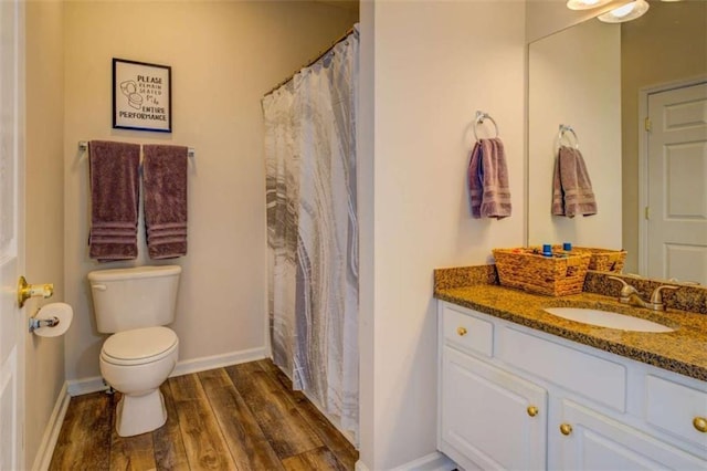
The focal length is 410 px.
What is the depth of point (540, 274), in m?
1.662
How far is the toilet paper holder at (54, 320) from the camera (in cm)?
111.5
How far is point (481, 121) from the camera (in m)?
1.828
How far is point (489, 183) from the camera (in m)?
1.772
